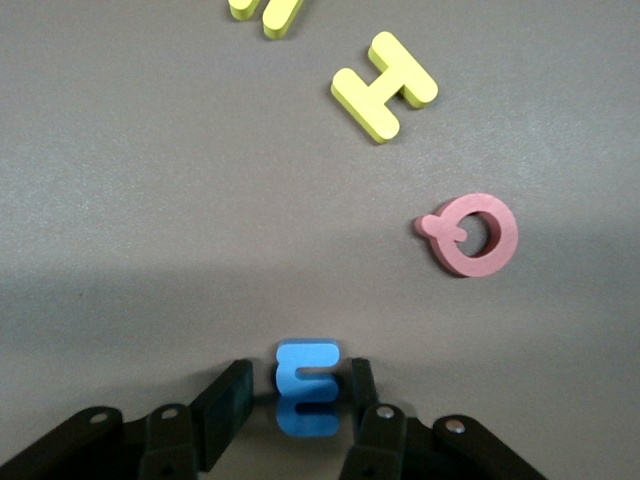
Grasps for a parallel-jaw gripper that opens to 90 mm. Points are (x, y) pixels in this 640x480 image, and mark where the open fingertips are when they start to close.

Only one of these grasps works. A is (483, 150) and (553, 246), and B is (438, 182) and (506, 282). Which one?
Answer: B

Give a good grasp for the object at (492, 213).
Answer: [[466, 301], [471, 168]]

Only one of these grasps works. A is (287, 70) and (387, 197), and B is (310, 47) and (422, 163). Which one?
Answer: B

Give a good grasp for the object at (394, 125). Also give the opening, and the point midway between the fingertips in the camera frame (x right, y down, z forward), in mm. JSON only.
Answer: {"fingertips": [[333, 138], [429, 46]], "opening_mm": 53, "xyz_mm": [23, -59, 150]}

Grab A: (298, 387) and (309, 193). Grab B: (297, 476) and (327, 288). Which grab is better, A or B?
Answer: B

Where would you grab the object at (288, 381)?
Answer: [[250, 383], [364, 382]]

